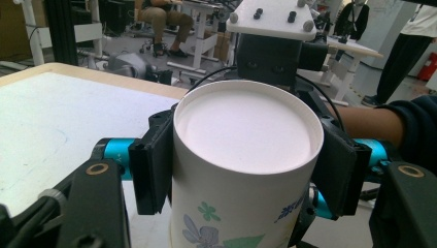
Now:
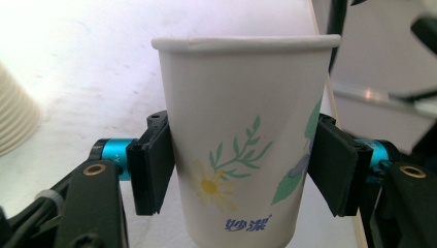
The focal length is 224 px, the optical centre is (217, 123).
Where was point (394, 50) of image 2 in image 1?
hidden
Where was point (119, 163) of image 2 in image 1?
on the gripper
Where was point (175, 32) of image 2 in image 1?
hidden
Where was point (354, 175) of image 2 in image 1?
on the gripper
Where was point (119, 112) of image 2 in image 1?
hidden
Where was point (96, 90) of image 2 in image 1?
hidden
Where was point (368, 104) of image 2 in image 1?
hidden
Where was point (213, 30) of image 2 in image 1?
hidden
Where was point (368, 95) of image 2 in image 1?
hidden
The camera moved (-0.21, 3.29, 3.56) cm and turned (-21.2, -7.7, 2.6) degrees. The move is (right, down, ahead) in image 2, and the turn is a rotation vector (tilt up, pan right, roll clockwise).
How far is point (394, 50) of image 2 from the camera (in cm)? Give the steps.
Match in image 1: hidden, so can't triangulate
Estimated depth ≈ 138.4 cm
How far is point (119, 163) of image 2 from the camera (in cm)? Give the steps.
Match in image 1: it moves with the camera, so can't triangulate
Estimated depth ≈ 8.1 cm
